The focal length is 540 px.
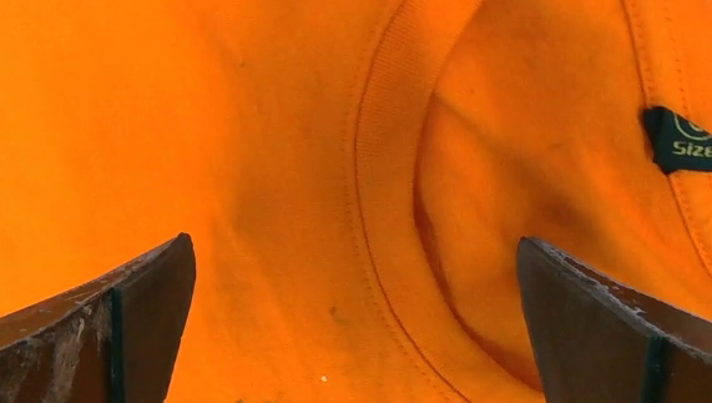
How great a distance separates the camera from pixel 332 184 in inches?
6.30

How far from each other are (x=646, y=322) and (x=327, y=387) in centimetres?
10.7

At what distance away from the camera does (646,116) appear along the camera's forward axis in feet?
0.46

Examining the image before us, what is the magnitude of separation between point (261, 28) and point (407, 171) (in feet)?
0.20

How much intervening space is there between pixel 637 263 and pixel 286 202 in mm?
100

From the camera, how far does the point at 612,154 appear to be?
142 millimetres

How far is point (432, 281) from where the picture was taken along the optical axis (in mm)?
158

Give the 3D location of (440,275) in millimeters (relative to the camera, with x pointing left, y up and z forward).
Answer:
(-25, -21, 157)

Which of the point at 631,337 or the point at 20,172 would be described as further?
the point at 20,172

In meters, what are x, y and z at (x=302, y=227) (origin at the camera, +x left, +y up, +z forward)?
(0.016, -0.008, 0.164)

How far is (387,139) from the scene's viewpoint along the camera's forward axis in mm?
153

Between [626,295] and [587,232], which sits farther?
[587,232]

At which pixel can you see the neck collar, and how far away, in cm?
(389, 170), 15.5 cm

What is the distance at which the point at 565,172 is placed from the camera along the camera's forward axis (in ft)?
0.47

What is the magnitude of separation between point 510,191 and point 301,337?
0.255ft

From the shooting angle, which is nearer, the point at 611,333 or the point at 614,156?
the point at 611,333

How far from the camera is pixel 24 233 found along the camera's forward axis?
0.18m

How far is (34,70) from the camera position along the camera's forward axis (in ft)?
0.57
